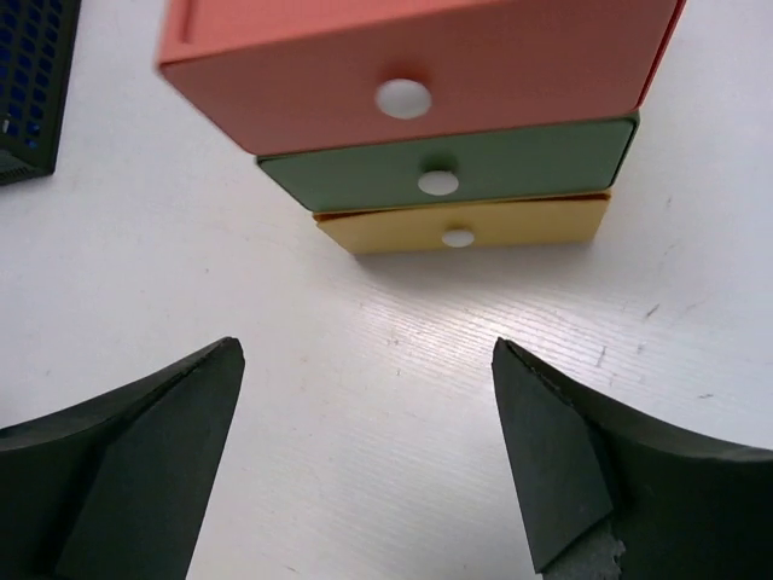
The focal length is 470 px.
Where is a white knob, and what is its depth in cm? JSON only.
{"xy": [401, 97], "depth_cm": 17.6}
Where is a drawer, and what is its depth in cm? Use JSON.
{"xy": [298, 75], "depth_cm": 17.5}
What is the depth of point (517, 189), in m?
0.252
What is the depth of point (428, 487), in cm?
32.4
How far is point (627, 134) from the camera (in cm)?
19.8
